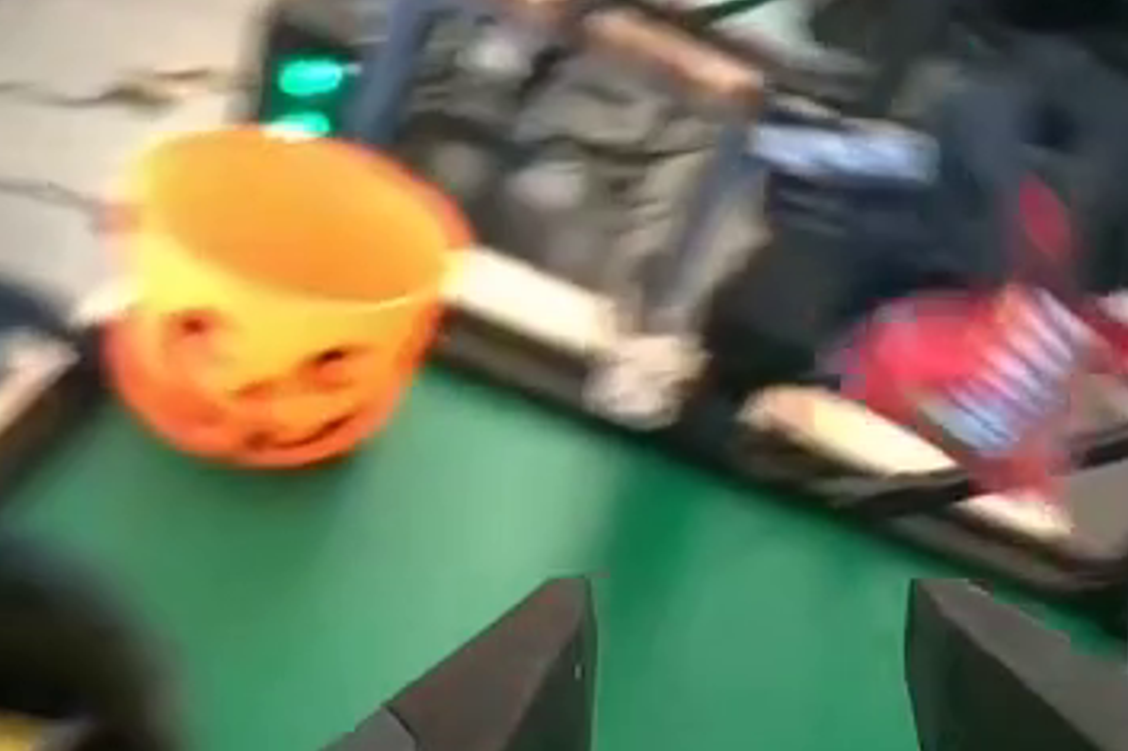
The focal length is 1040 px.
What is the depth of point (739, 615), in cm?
65.9
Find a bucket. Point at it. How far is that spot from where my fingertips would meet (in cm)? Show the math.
Where the fingertips would meet: at (764, 628), depth ≈ 11.0 cm
Bucket: at (289, 234), depth ≈ 62.3 cm
Forward = object depth − fingertip depth = 62.3 − 11.0 = 51.3 cm
Right of the fingertips ≈ -23.9 cm
Down from the fingertips ≈ -14.7 cm
Total distance = √(forward² + right² + down²) = √(51.3² + (-23.9)² + (-14.7)²) = 58.5 cm
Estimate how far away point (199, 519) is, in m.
0.542
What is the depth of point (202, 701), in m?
0.467
